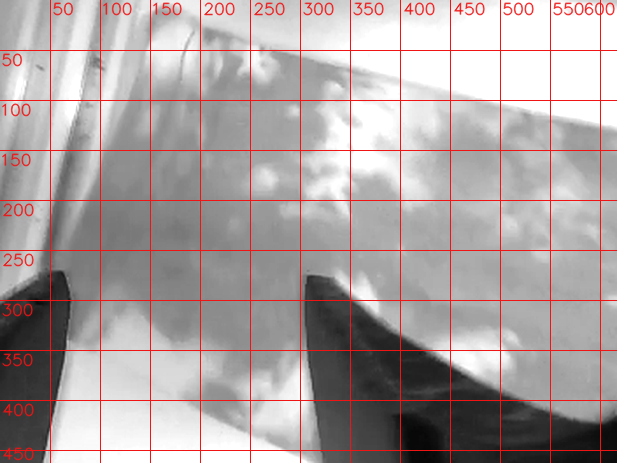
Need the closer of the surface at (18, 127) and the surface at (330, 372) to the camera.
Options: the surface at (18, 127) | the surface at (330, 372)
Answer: the surface at (330, 372)
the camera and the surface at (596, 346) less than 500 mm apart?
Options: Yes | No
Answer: Yes
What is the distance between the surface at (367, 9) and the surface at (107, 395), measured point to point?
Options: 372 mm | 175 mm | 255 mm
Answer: 175 mm
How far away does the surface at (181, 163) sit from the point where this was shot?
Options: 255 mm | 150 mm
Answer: 255 mm
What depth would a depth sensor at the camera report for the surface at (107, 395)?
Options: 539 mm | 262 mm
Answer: 262 mm
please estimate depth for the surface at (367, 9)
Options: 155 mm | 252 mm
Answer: 252 mm
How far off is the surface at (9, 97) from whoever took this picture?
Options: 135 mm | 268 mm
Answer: 268 mm
